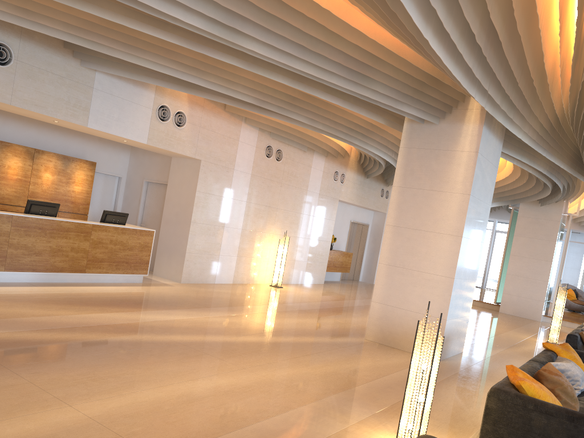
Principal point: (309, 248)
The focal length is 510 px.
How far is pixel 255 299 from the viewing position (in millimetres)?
10179

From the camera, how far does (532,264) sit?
51.7 feet

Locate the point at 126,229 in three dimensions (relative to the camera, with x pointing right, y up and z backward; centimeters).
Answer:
(-334, 34, -923)

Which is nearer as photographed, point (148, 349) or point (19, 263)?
point (148, 349)

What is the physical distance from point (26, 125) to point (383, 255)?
7471mm

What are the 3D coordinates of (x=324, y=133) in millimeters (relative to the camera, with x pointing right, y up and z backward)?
(307, 2299, -10161)

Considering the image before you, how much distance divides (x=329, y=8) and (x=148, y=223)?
7.70m

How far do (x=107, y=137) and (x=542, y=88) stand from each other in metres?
7.25

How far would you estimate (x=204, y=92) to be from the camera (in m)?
8.72

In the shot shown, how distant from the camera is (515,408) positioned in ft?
13.1

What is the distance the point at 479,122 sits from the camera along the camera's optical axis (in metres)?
7.38

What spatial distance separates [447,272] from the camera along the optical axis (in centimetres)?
750

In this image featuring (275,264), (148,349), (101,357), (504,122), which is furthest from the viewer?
(275,264)

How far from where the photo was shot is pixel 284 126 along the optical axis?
1185cm

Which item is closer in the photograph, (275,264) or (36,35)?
(36,35)

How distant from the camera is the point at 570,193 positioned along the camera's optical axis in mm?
14317

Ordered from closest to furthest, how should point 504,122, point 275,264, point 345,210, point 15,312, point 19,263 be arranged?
point 15,312, point 504,122, point 19,263, point 275,264, point 345,210

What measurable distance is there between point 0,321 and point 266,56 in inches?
169

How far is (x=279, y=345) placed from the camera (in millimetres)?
6723

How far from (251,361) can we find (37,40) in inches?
225

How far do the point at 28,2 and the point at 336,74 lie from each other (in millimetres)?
3898

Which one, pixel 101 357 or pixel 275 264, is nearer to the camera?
pixel 101 357

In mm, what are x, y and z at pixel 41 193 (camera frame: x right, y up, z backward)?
(-5332, 1088, -10078)
